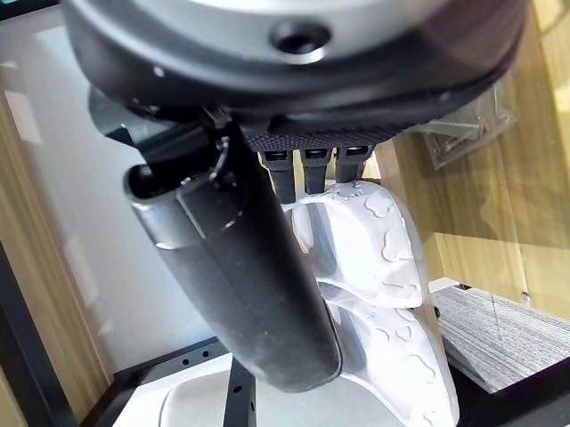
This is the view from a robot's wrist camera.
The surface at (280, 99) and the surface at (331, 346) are 8.7 cm apart.
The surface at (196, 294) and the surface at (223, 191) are 3.0 cm apart.
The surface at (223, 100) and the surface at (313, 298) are 6.2 cm apart.
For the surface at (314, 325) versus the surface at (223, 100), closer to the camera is the surface at (223, 100).
